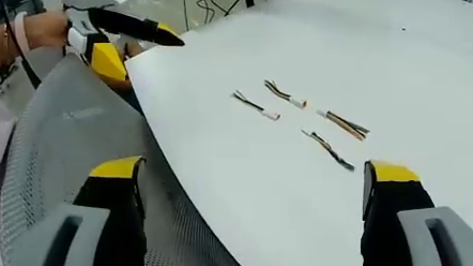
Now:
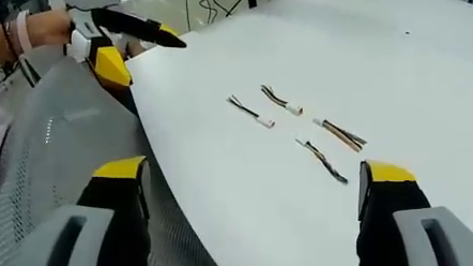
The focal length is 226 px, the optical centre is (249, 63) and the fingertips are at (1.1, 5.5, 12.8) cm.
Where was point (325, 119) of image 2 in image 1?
[328, 111]
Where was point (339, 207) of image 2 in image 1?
[345, 195]
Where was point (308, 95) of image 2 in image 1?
[311, 89]
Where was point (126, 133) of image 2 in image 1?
[130, 131]
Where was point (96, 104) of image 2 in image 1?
[101, 103]
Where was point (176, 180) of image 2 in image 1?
[183, 176]
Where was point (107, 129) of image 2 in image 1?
[111, 127]
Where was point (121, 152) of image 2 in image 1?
[122, 151]
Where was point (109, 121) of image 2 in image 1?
[113, 119]
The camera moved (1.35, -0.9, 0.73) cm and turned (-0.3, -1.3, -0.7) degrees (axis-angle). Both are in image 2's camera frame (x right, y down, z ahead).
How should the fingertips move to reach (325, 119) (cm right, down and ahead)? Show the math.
In image 1: (328, 111)
Lens distortion: small
Without the rotation = (328, 111) rotated by (0.3, 1.3, 0.7) degrees = (333, 111)
Shift in x = 333 - 325 = 8 px, too small to triangulate
Estimated depth ~ 29.0 cm
Right of the camera ~ 10.3 cm
Down from the camera ~ 7.7 cm
Offset = (right, down, depth) - fingertips = (10.3, 7.7, 29.0) - (1.1, 5.5, 12.8) = (9.2, 2.2, 16.2) cm
Would the fingertips close on that exact spot? no
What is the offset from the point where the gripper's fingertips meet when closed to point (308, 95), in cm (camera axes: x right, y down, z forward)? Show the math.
In image 1: (311, 89)
Lens distortion: small
Without the rotation = (311, 89) rotated by (0.3, 1.3, 0.7) degrees = (316, 89)
Shift in x = 316 - 308 = 8 px, too small to triangulate
Estimated depth ~ 34.7 cm
Right of the camera ~ 9.3 cm
Down from the camera ~ 5.2 cm
Offset = (right, down, depth) - fingertips = (9.3, 5.2, 34.7) - (1.1, 5.5, 12.8) = (8.2, -0.3, 21.9) cm
Would the fingertips close on that exact spot? no
